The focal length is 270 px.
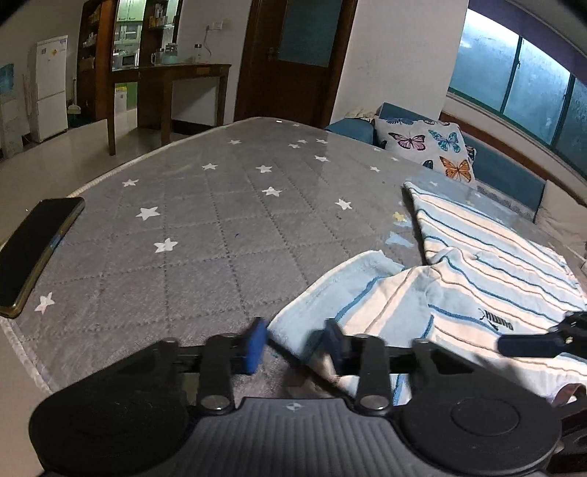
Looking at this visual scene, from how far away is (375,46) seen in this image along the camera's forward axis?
1434mm

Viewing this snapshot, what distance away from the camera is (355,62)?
156.0 centimetres

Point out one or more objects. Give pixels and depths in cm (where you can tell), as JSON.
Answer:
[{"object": "wooden table", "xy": [169, 81], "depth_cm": 144.4}, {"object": "grey star-patterned mat", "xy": [220, 220], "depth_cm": 26.5}, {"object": "black phone", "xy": [33, 253]}, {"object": "butterfly cushion", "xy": [425, 147], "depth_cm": 133.7}]

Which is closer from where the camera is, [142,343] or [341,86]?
[142,343]

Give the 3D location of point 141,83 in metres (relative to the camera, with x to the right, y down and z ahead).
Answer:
(-1.676, -1.920, 2.182)

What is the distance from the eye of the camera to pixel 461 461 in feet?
0.115

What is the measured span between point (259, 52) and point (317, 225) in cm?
231.9

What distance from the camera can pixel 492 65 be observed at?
1535 mm

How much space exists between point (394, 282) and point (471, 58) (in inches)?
109.16

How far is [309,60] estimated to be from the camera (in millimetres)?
1844

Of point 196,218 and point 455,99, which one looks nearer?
point 196,218

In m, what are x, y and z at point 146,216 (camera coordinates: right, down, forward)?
(-0.155, -0.045, 0.253)

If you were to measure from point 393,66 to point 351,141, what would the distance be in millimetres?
1499

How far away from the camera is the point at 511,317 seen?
0.223 metres

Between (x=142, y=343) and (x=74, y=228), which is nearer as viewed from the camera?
(x=142, y=343)

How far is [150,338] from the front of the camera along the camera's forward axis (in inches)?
6.18

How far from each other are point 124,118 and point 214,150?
3627mm

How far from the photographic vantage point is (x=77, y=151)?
1.956m
